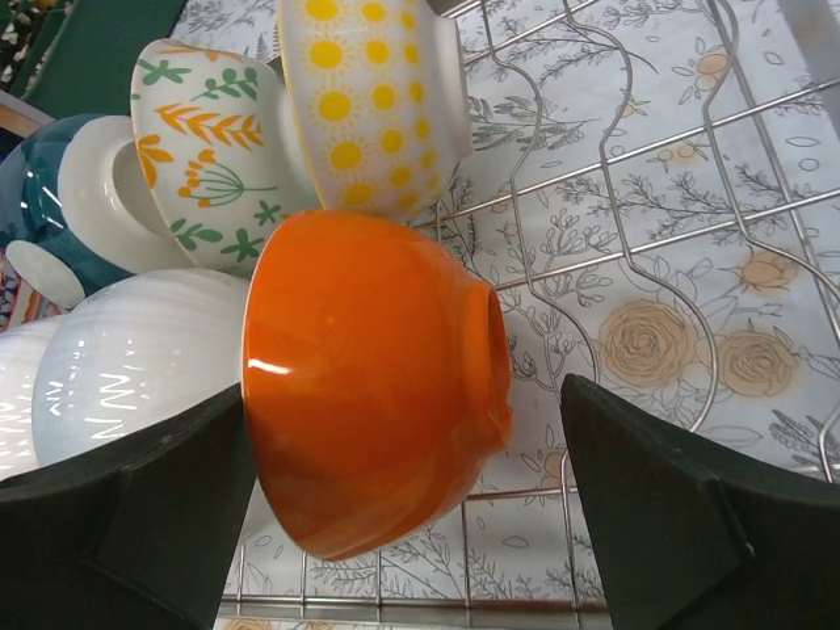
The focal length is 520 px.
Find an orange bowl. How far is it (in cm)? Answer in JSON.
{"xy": [377, 361], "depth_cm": 13.0}
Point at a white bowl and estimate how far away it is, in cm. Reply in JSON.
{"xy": [24, 341], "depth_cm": 21.3}
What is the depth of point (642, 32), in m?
0.266
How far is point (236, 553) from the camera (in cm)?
30.2
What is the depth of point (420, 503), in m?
0.144
